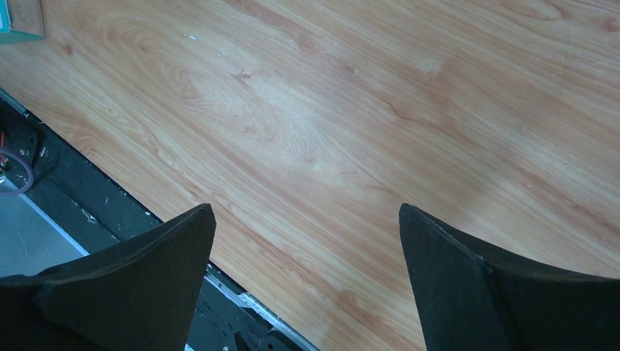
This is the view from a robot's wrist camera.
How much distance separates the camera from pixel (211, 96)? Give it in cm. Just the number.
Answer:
33.5
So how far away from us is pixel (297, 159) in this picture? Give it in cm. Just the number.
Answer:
31.1
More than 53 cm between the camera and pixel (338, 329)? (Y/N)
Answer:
N
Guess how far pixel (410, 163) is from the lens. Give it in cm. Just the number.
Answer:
27.3
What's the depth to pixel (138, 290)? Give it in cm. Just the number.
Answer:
8.4
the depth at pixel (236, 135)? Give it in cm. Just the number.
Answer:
33.1
